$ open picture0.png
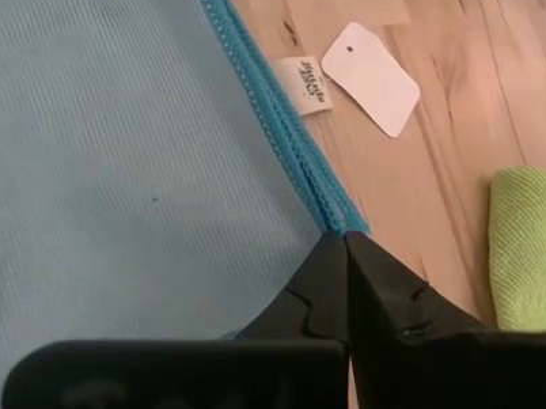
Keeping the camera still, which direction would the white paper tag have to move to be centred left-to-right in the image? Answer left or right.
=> left
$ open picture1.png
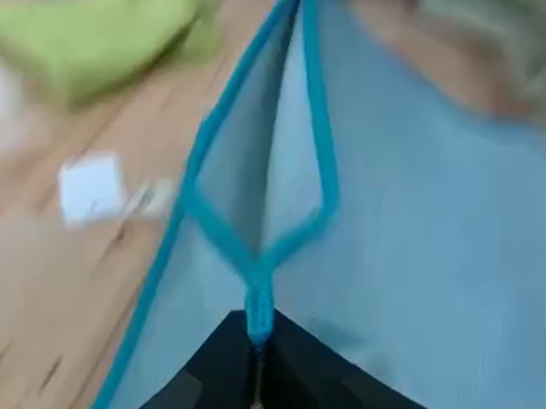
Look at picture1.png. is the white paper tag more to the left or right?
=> left
